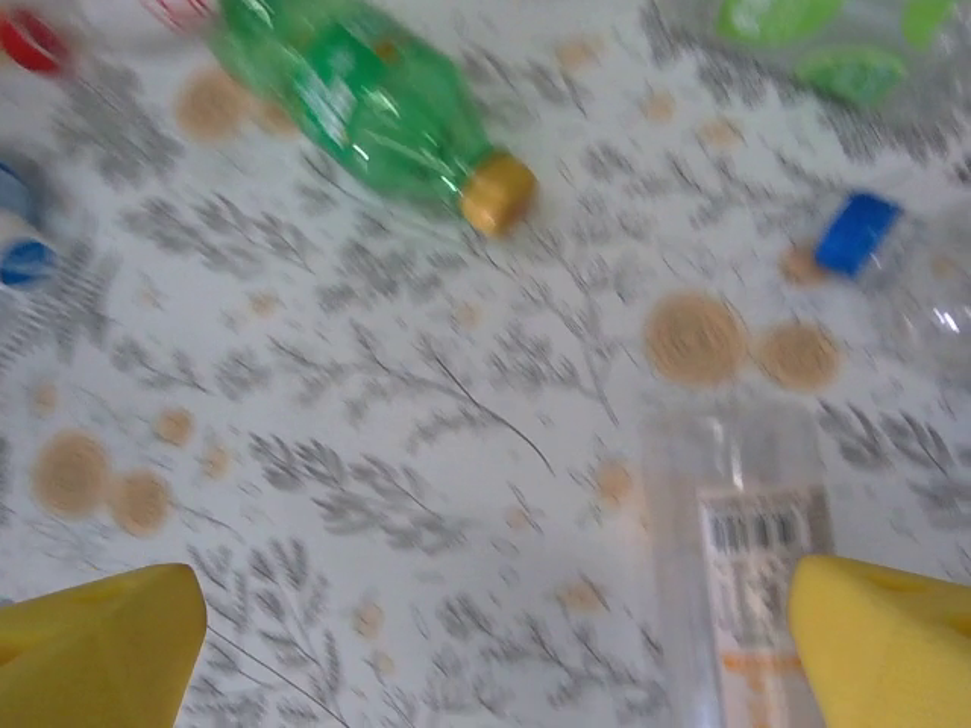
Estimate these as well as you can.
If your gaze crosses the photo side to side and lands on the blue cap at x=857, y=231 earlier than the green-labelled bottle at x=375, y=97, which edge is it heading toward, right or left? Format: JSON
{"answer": "left"}
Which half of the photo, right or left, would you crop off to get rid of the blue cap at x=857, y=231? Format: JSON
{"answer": "right"}
